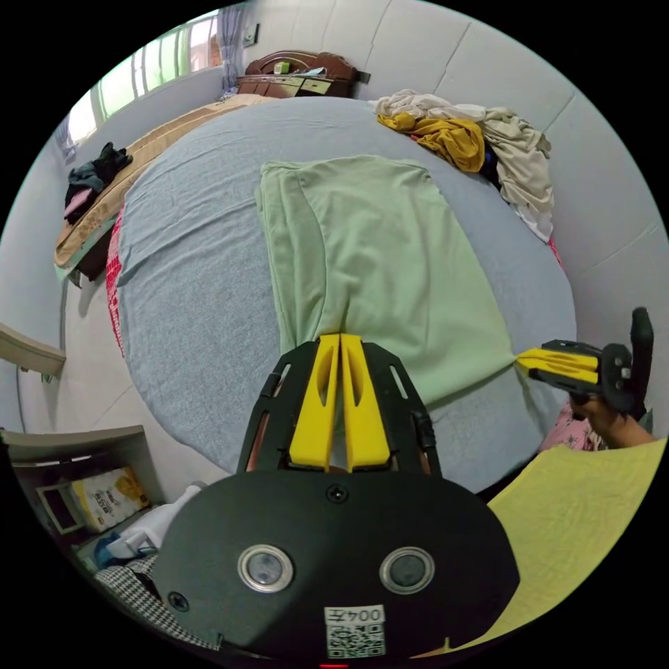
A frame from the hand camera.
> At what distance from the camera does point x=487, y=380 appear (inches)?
It's 8.6 in away.
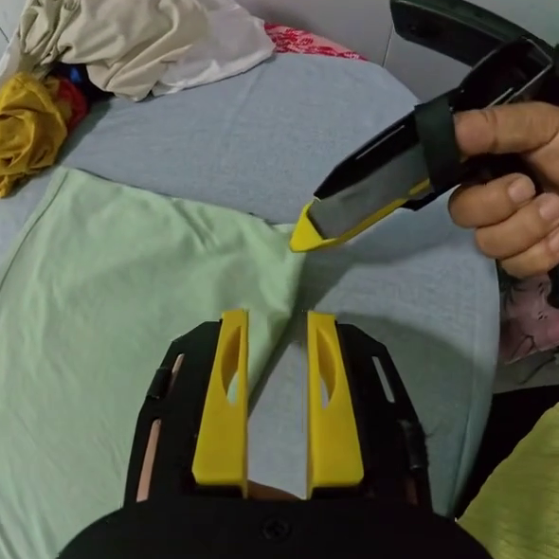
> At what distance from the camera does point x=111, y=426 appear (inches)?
It's 7.5 in away.
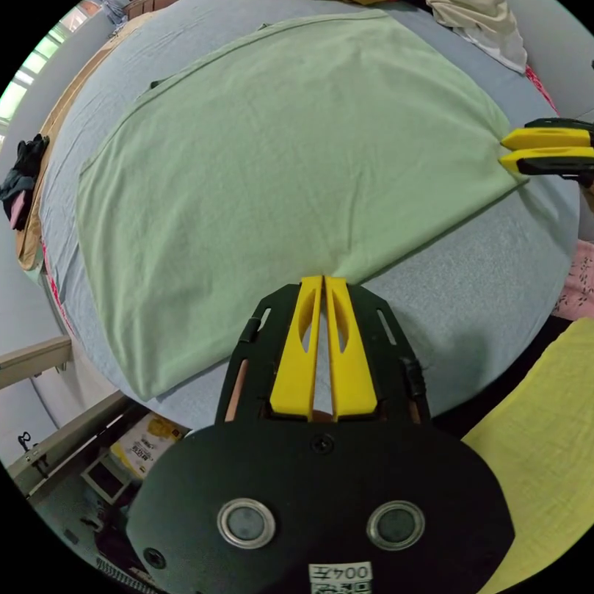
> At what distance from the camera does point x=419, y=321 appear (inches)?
It's 7.5 in away.
